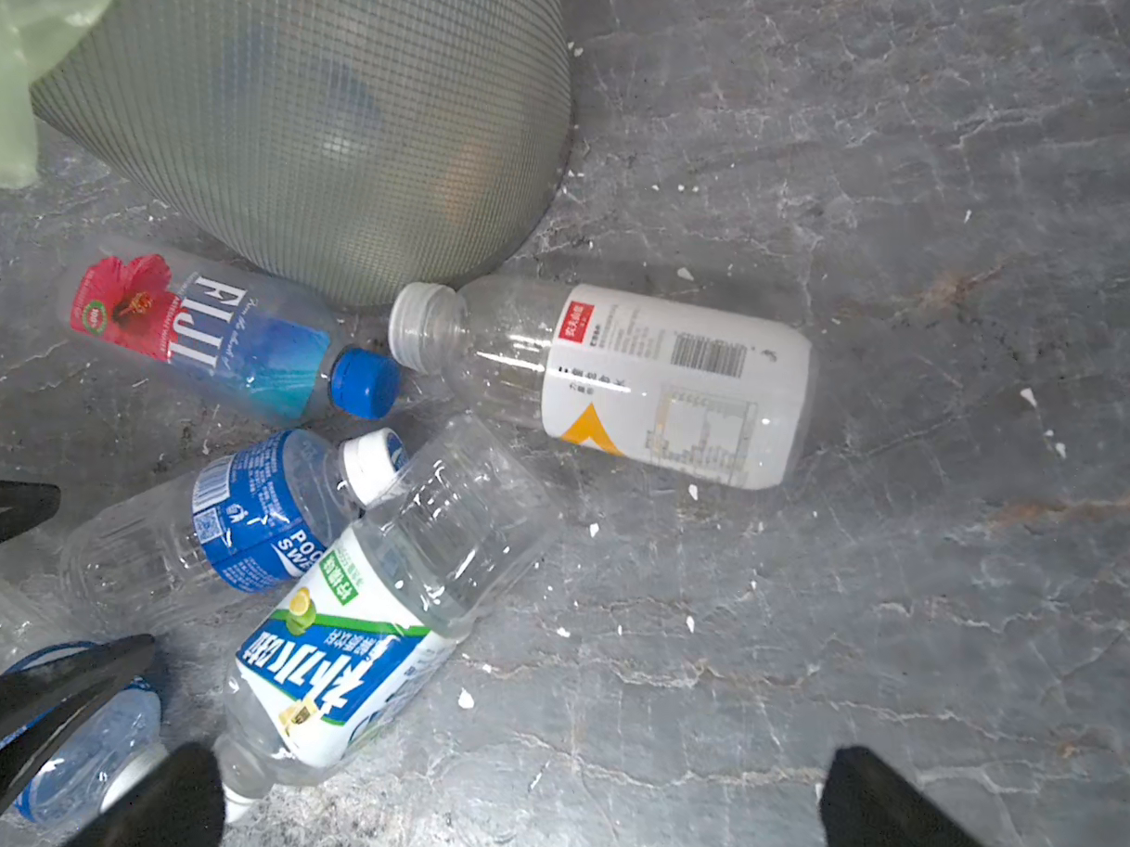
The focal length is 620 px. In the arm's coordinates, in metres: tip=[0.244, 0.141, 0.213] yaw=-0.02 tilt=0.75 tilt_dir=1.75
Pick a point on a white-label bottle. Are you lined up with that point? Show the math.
White-label bottle: at (666, 382)
Spot straight below the gripper: (618, 658)
Error right in the image ≈ 0.026 m
Error up in the image ≈ 0.102 m
Image right, in the arm's axes = (cos(yaw), sin(yaw)) = (cos(-0.02), sin(-0.02)) = (1.000, -0.020)
Image up, in the arm's axes = (-sin(yaw), cos(yaw)) = (0.020, 1.000)
Move = error right × image right + error up × image up = 0.026 × (1.000, -0.020) + 0.102 × (0.020, 1.000) = (0.028, 0.101) m
Target = tip + move = (0.244, 0.141) + (0.028, 0.101) = (0.272, 0.242) m
Length of the move = √(0.028² + 0.101²) = 0.105 m
Lined up (within 0.02 m)? 0.105 ≥ 0.02, so no
